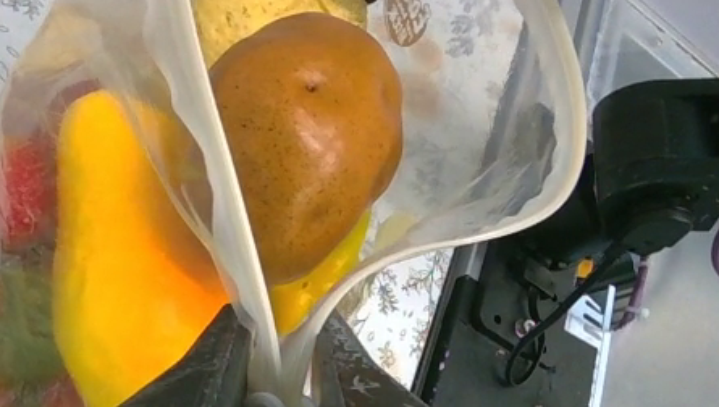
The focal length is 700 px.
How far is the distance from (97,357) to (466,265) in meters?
0.33

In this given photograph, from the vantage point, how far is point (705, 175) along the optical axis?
37.9 cm

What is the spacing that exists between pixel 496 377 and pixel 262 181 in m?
0.32

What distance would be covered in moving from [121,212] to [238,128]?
0.04m

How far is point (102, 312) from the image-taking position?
0.584ft

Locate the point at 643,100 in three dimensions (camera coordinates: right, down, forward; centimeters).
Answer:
(15.7, -5.7, 40.6)

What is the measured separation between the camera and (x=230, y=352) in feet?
0.35

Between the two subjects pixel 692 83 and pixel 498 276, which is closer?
pixel 692 83

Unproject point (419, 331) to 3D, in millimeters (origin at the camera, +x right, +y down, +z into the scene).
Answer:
(36, 80, 433)

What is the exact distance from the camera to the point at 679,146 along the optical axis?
0.39m

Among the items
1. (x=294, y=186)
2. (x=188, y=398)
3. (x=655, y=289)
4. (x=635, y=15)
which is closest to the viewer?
(x=188, y=398)

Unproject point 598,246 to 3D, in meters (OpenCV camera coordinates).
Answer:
(0.152, 0.028, 0.461)

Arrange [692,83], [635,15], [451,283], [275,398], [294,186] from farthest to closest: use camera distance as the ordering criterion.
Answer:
[635,15] → [451,283] → [692,83] → [294,186] → [275,398]

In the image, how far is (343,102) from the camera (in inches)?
7.42

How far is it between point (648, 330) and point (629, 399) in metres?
0.06

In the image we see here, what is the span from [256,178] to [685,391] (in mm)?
476

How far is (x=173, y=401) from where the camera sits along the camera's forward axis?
0.288ft

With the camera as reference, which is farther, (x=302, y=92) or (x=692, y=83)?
(x=692, y=83)

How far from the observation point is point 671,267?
1.921 ft

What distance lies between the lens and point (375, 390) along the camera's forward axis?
9.5 centimetres

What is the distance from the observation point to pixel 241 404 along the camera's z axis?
0.11 m

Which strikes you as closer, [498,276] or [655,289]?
[498,276]

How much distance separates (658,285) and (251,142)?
0.47 m
